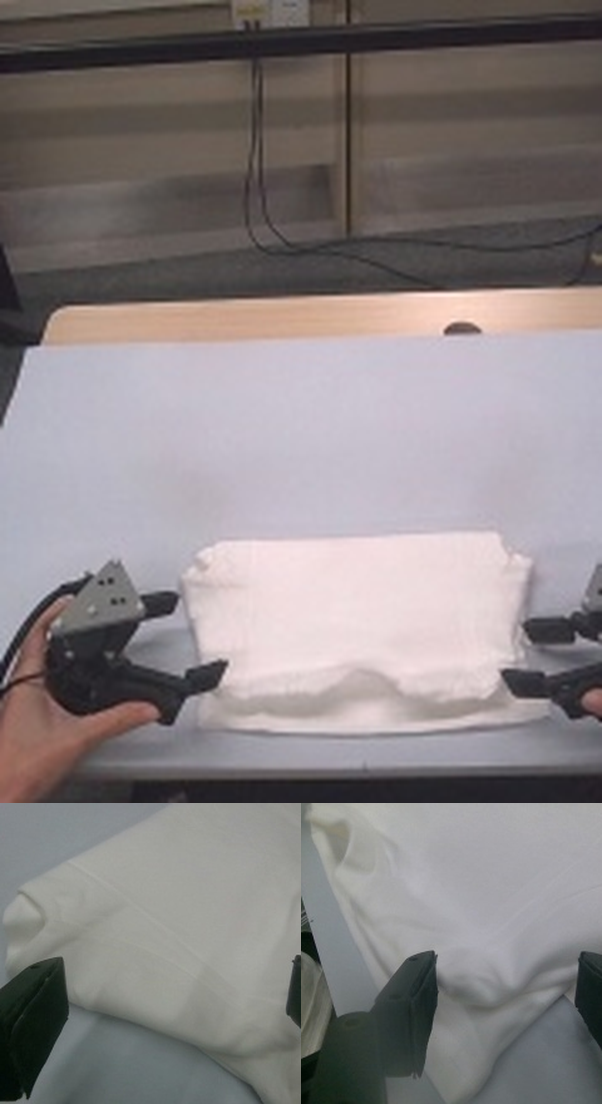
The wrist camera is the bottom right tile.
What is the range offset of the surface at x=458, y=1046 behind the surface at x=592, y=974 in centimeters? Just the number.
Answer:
4
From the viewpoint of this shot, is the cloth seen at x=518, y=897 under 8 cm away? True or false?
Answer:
false
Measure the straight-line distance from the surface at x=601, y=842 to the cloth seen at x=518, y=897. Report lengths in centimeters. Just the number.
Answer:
5
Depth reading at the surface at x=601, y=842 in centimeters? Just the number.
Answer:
13
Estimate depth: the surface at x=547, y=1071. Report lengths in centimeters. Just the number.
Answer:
10
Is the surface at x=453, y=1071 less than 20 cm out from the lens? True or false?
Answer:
true
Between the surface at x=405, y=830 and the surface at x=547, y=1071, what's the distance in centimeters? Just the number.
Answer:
18
